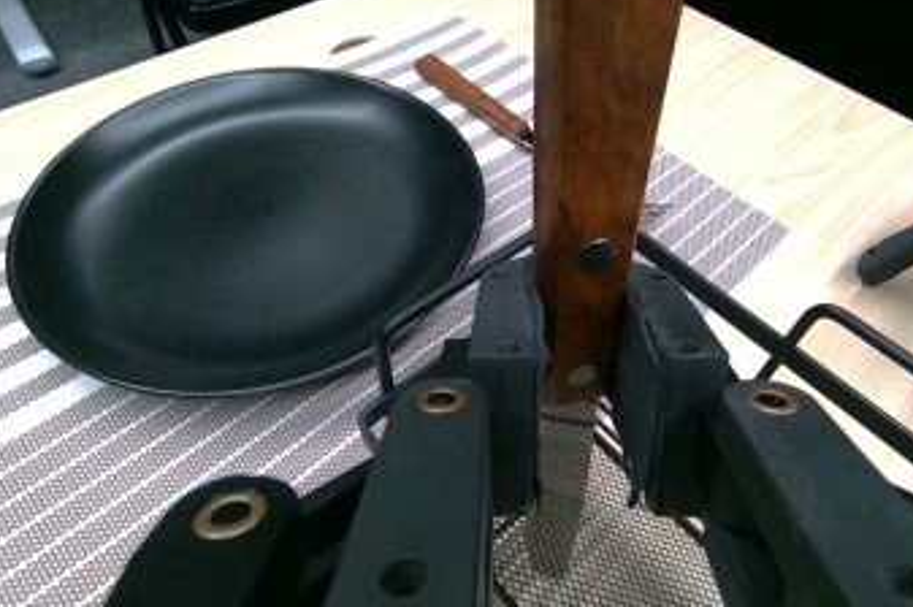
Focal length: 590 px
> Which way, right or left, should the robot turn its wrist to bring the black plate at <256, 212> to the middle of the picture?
left
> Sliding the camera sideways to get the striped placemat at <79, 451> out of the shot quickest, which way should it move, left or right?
right
